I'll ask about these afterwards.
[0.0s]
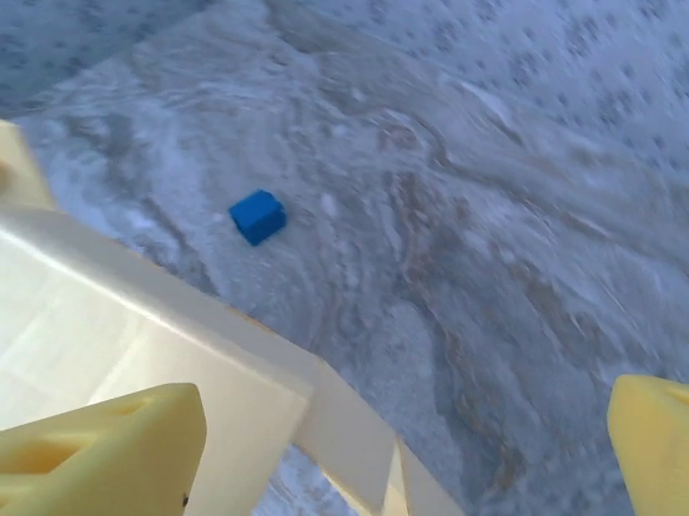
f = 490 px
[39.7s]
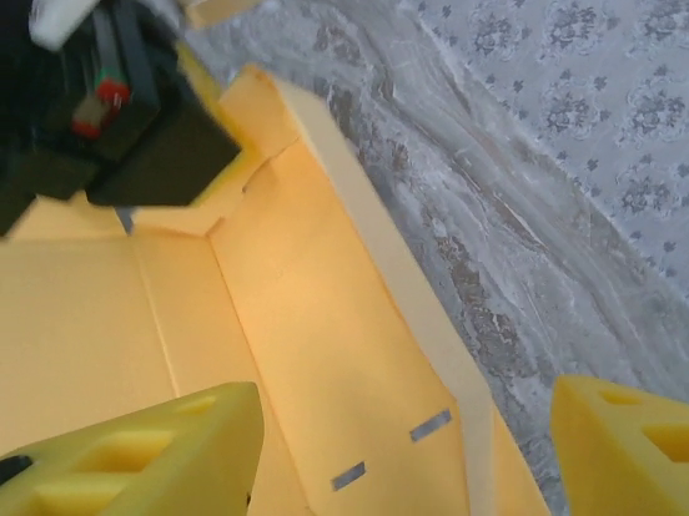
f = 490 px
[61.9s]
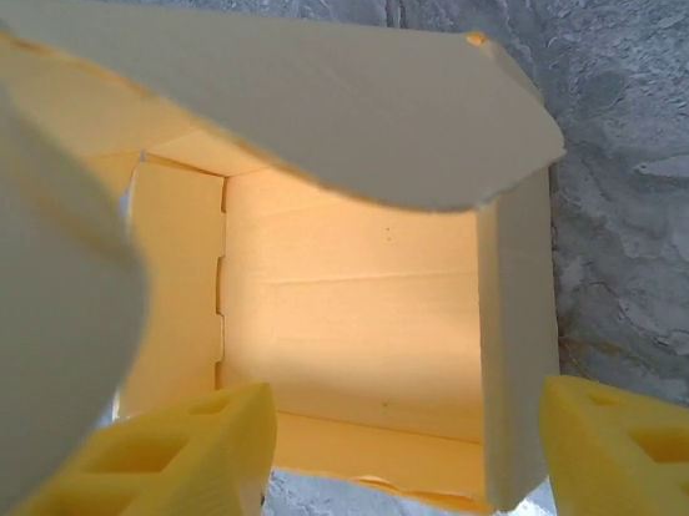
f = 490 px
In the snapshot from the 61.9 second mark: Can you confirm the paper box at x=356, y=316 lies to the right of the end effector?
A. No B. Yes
A
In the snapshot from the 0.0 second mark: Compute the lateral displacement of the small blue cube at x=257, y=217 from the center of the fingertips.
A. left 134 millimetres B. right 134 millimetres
A
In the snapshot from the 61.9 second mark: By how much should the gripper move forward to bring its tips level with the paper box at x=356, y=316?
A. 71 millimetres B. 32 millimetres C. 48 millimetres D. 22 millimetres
A
